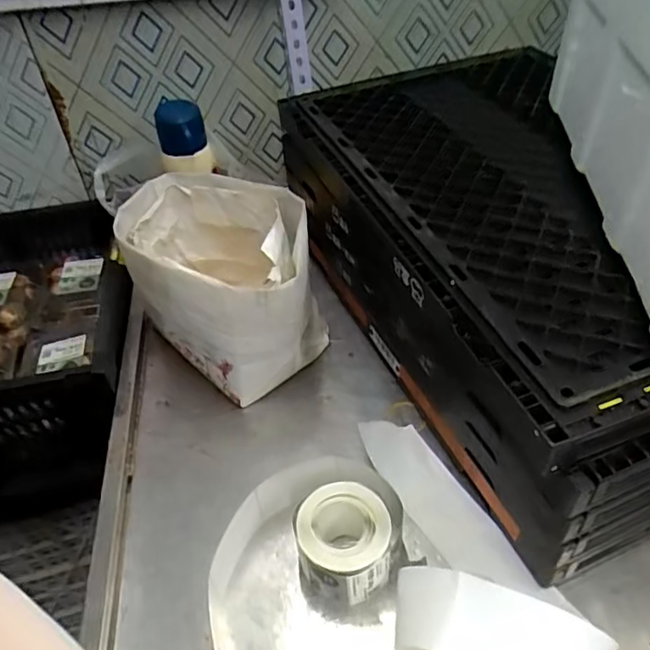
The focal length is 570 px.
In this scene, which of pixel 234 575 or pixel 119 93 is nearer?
pixel 234 575

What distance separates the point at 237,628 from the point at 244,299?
29.2 cm

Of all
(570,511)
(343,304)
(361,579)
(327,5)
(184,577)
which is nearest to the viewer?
(570,511)

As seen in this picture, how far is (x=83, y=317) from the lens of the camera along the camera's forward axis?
827mm

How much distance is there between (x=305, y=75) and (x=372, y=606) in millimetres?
731

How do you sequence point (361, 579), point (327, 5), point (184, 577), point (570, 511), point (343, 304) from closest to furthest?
1. point (570, 511)
2. point (361, 579)
3. point (184, 577)
4. point (343, 304)
5. point (327, 5)

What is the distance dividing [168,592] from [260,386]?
9.02 inches

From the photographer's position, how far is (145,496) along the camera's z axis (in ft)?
1.92

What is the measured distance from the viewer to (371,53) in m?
0.93

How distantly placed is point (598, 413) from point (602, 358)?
0.156 feet

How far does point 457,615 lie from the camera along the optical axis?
1.357ft

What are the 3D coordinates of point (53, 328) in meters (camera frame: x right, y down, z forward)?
(-0.394, 0.006, 0.823)

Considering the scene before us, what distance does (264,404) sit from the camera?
26.08 inches

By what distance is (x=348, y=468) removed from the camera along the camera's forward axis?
523mm

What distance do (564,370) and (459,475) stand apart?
0.23m

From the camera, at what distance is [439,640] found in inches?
16.11

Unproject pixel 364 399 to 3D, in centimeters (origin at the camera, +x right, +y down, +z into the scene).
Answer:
(4.6, 8.7, 66.4)

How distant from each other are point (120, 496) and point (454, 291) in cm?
38.2

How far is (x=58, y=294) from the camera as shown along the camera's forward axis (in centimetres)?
86.4

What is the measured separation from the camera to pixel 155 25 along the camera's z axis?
0.84 m

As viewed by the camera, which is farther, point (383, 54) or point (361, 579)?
point (383, 54)

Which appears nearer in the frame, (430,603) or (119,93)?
(430,603)

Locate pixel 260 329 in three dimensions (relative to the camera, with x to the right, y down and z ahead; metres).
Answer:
(-0.065, 0.005, 0.578)
